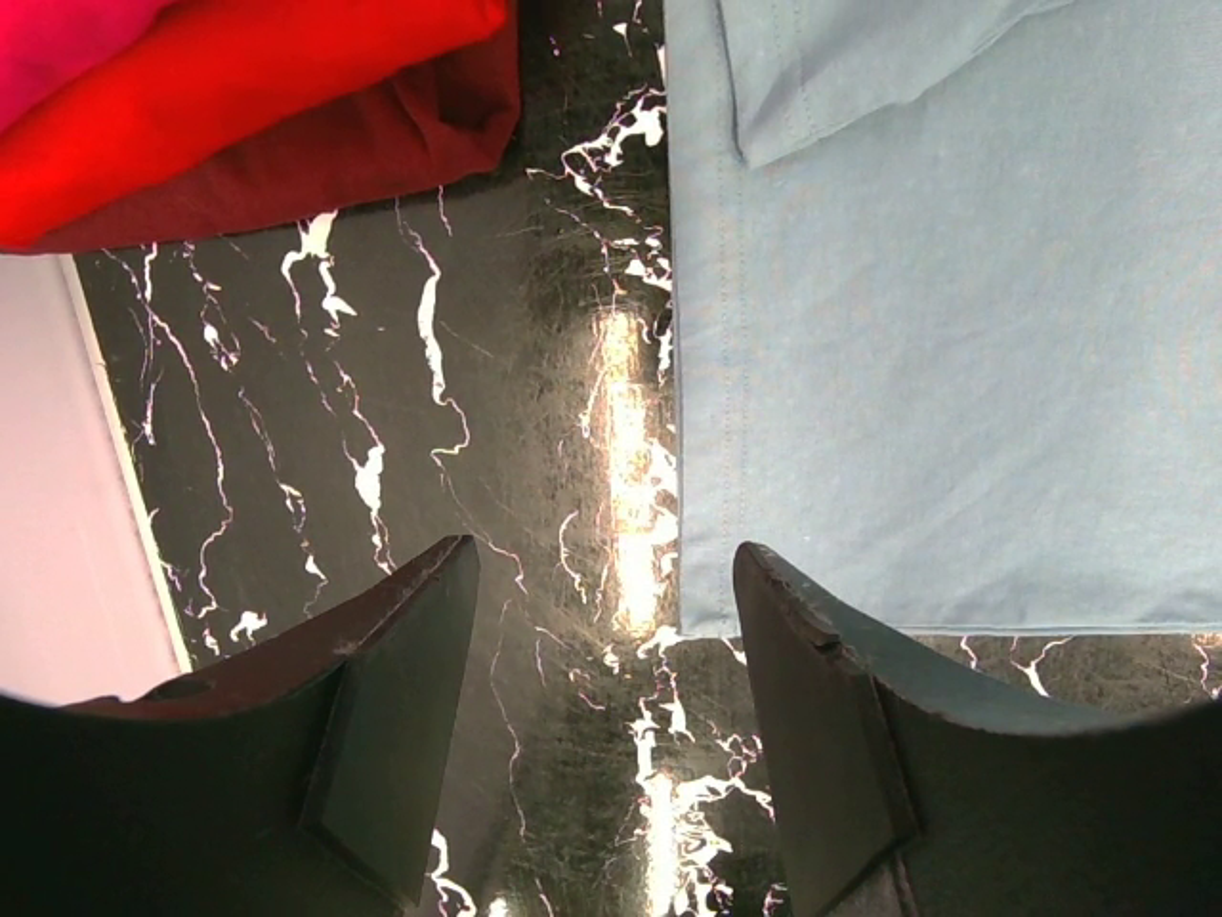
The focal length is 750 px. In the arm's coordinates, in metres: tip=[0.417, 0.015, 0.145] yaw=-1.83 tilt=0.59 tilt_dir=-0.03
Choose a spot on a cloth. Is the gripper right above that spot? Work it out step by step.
Cloth: pixel (948, 319)
Spot straight below the gripper: (663, 414)
Offset right in the image: about 0.096 m
Offset up in the image: about 0.038 m
Image right, in the arm's axes = (cos(yaw), sin(yaw)) = (cos(-1.83), sin(-1.83)) = (-0.256, -0.967)
Image up, in the arm's axes = (-sin(yaw), cos(yaw)) = (0.967, -0.256)
Move = offset right * image right + offset up * image up = 0.096 * (-0.256, -0.967) + 0.038 * (0.967, -0.256) = (0.012, -0.103) m
Goal = tip + move = (0.417, 0.015) + (0.012, -0.103) = (0.429, -0.088) m
Distance to move = sqrt(0.012^2 + (-0.103)^2) = 0.104 m
Lined up (within 0.02 m)? 0.104 >= 0.02, so no
